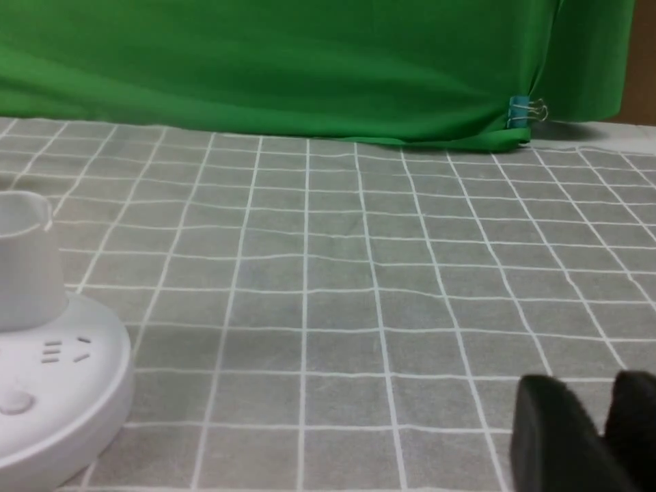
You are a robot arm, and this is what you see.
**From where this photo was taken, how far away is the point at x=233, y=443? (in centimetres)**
Maybe 30.4 cm.

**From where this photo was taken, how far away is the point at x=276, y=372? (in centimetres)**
Maybe 34.8 cm.

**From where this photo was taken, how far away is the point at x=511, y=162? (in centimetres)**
Maybe 63.7 cm.

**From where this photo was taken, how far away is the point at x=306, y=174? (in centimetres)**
Maybe 57.1 cm.

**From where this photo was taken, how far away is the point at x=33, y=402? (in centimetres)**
Maybe 27.8 cm.

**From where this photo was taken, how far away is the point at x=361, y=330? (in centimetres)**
Maybe 38.6 cm.

